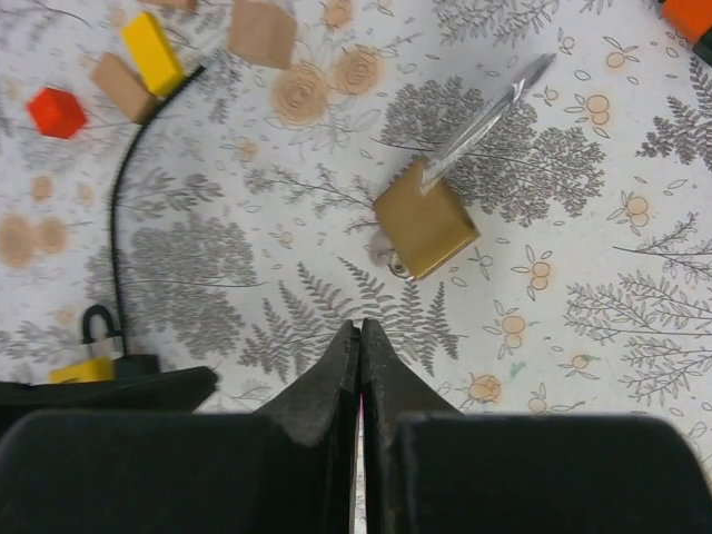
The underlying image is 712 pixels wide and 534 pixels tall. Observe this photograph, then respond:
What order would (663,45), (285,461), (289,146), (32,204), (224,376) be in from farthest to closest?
(32,204) > (224,376) > (289,146) > (663,45) > (285,461)

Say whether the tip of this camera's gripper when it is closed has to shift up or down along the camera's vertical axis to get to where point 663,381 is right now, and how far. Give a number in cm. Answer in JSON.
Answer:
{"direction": "down", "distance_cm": 4.4}

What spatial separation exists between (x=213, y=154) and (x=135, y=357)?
16.5cm

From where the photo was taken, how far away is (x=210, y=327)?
35.3 cm

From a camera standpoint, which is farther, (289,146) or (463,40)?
(289,146)

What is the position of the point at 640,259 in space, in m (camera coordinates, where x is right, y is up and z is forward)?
(0.158, 0.004, 0.263)

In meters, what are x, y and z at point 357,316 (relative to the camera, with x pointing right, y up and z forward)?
(0.001, -0.033, 0.317)

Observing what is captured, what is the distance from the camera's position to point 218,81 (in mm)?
331

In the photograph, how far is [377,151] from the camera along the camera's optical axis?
302 mm

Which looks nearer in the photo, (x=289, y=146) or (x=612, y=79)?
(x=612, y=79)

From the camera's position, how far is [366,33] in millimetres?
297

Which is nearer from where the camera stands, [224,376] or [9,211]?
[224,376]

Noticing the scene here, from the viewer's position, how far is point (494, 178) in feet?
0.926

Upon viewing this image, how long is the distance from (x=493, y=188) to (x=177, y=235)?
0.224m

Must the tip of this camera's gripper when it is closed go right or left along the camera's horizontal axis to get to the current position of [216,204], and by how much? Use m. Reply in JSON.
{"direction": "left", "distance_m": 0.100}

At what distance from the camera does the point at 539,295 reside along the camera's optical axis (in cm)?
28.1

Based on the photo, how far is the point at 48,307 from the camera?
1.313ft

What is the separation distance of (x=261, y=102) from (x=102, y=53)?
0.138 m

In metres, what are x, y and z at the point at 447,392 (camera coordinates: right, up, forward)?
(0.058, -0.080, 0.304)

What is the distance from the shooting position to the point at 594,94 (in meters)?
0.262

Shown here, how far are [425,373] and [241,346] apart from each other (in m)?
0.133

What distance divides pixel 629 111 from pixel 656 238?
0.071 m

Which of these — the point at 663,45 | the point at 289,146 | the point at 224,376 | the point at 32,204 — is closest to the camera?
the point at 663,45

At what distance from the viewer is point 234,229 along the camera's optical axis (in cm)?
33.9

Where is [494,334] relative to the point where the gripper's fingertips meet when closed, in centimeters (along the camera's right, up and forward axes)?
(8.3, -2.1, 14.2)

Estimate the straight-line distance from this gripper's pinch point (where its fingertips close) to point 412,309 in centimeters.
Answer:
16.0

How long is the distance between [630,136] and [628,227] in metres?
0.050
